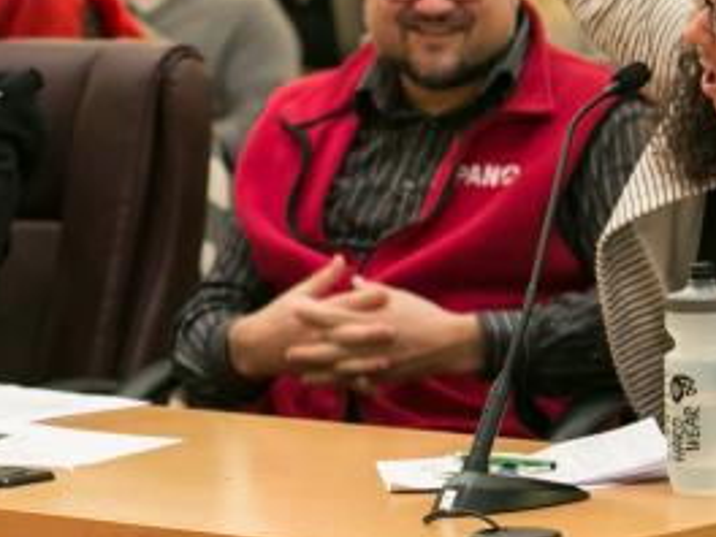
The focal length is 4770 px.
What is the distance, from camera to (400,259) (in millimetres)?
5783

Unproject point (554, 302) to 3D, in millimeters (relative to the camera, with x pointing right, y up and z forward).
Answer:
(228, -39, 5532)

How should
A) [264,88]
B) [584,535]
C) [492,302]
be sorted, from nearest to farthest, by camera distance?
[584,535], [492,302], [264,88]

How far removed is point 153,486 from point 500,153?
1559 millimetres

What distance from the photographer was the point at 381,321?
548 centimetres

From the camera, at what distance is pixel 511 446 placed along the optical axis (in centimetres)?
451

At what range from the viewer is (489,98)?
19.0 ft

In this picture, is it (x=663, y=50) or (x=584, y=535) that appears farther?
(x=663, y=50)

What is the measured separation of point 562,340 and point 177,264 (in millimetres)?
1125

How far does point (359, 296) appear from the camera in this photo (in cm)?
551

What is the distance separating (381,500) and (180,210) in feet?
7.84

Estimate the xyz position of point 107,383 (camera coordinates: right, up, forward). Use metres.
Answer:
(-0.33, -0.15, 6.17)

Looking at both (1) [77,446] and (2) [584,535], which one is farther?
(1) [77,446]

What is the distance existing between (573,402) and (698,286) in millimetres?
1339

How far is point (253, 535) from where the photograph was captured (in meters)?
3.87

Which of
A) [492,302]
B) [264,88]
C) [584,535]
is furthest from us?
[264,88]

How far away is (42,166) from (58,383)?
452mm

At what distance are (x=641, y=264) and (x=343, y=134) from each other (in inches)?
42.9

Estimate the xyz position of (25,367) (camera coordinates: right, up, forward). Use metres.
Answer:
(-0.46, -0.14, 6.57)

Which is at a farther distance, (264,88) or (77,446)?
(264,88)

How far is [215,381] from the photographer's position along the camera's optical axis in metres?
5.79

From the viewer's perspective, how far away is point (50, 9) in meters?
7.69

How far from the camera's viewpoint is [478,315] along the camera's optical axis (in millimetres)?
5532
